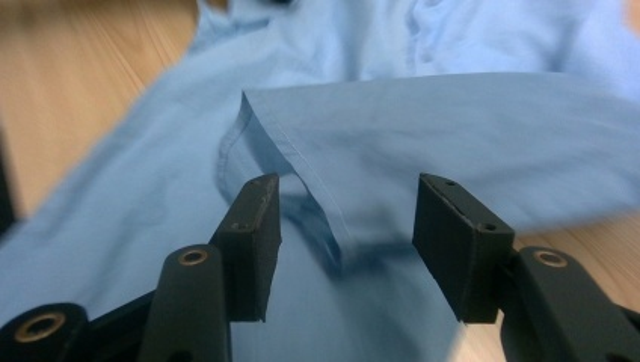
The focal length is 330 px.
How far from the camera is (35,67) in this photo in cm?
23.3

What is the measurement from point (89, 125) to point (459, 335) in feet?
0.780

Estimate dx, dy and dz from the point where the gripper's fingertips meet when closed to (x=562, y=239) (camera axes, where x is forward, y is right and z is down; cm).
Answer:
(5.5, 11.6, 2.4)

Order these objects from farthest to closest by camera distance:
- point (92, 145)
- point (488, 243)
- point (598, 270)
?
point (92, 145) > point (598, 270) > point (488, 243)

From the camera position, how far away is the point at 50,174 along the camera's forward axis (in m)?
0.188

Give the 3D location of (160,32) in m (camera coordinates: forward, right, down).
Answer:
(0.251, -0.122, -0.114)

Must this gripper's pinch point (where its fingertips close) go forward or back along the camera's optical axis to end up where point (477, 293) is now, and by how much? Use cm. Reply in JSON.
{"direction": "back", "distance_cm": 4.2}

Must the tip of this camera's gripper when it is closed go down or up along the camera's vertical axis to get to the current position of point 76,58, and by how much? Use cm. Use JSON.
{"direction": "up", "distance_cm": 9.6}

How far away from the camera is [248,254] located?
0.233 feet

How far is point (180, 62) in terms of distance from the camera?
22.9 cm

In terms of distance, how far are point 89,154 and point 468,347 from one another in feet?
0.729

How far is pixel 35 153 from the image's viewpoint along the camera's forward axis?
0.644 ft

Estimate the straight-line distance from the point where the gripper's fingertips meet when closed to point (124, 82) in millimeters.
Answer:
197

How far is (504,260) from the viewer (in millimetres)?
70

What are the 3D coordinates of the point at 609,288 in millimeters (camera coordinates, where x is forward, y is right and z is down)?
(155, 138, 52)

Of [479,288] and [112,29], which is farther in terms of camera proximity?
[112,29]

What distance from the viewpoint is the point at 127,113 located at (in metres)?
0.208

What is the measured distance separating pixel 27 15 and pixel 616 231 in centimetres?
43.1

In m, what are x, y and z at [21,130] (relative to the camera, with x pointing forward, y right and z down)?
(0.205, -0.187, -0.032)

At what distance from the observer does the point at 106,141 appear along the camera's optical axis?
195 millimetres

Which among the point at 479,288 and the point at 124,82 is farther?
the point at 124,82

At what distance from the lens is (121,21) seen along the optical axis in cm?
25.8

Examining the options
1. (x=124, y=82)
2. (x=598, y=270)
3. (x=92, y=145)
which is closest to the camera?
(x=598, y=270)

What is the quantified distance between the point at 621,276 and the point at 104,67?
13.14 inches

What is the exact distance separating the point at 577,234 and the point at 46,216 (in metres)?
0.276

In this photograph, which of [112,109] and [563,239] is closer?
[563,239]
